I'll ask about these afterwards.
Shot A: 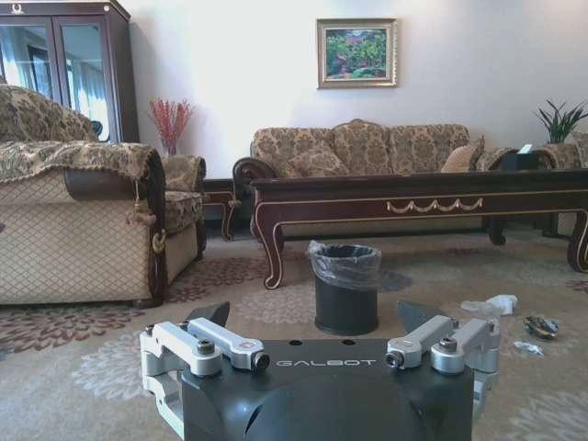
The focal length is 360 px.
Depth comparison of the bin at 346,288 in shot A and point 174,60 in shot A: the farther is point 174,60 in shot A.
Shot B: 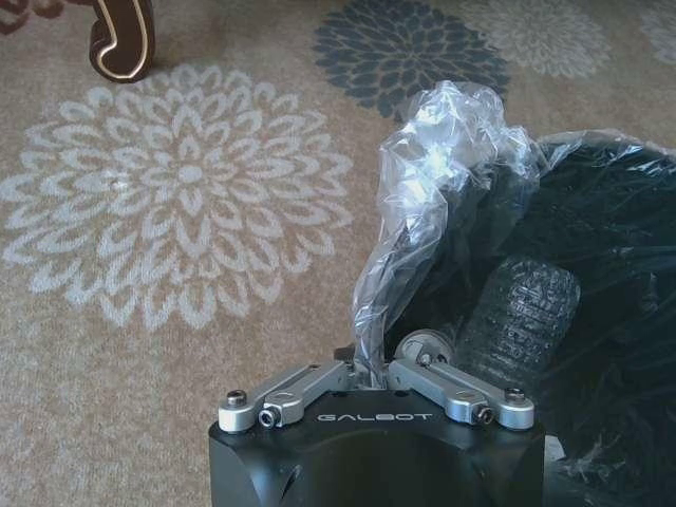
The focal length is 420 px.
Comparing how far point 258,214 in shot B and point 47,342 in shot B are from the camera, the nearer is point 47,342 in shot B.
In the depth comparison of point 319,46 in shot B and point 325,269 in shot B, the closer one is point 325,269 in shot B.
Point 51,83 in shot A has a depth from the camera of 3.10 meters.
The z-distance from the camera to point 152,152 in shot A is 1.30 meters.
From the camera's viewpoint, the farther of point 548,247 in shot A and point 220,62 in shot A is point 220,62 in shot A.
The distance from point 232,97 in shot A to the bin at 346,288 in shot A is 2.93 meters.
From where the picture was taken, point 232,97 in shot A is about 3.57 meters away.
